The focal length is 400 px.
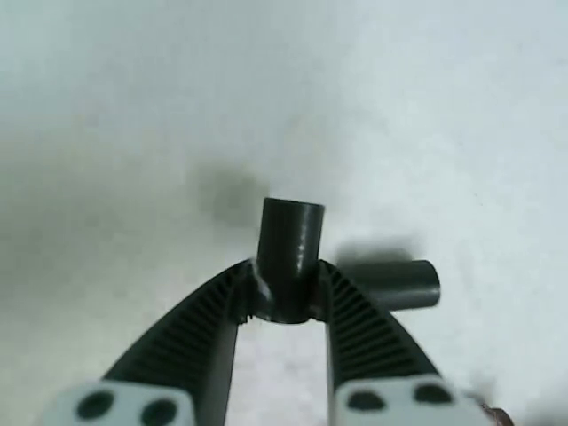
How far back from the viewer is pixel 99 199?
134mm

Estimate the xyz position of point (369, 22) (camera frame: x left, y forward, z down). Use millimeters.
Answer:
(-26, 138, -65)

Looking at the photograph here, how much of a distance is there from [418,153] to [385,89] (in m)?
0.026

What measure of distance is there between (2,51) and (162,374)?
113mm

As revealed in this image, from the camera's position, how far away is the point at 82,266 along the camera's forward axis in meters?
0.136

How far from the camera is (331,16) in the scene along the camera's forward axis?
0.446ft

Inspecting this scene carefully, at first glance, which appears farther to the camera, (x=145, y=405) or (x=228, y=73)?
(x=228, y=73)

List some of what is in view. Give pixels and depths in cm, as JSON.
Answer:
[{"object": "upright black sleeve", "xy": [289, 253], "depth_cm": 11.7}]

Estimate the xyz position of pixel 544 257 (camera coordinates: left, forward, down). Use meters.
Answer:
(-0.100, 0.159, 0.018)

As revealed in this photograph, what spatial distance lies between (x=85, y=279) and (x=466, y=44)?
0.156 m

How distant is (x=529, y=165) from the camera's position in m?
0.153

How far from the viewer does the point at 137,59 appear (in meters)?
0.130

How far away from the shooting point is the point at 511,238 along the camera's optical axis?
6.14 inches

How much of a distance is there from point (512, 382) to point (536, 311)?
3.1 cm

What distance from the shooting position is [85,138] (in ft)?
0.430

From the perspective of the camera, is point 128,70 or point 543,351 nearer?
point 128,70

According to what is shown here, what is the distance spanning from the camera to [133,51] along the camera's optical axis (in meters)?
0.129

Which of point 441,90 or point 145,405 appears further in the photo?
point 441,90
